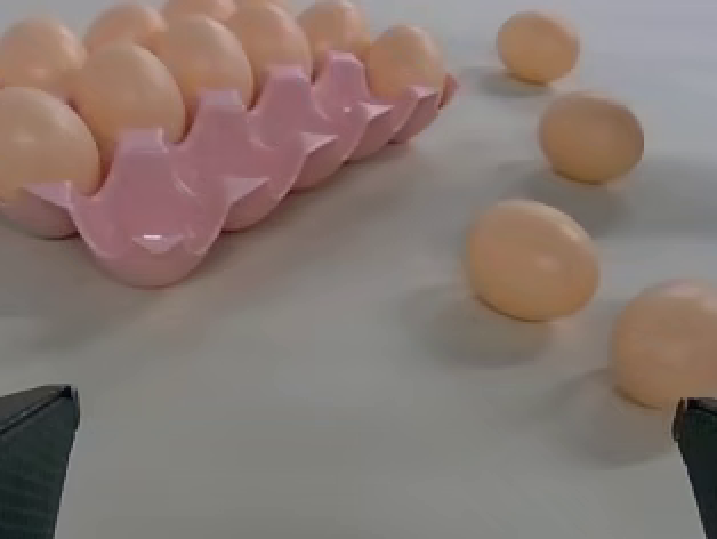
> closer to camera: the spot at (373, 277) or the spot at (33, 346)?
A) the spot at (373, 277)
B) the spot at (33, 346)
B)
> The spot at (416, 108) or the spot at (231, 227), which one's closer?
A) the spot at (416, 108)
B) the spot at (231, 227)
B)
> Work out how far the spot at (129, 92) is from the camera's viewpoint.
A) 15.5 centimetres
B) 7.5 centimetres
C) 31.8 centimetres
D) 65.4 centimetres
C)
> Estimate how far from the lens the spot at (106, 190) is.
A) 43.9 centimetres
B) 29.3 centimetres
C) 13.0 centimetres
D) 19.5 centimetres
B)
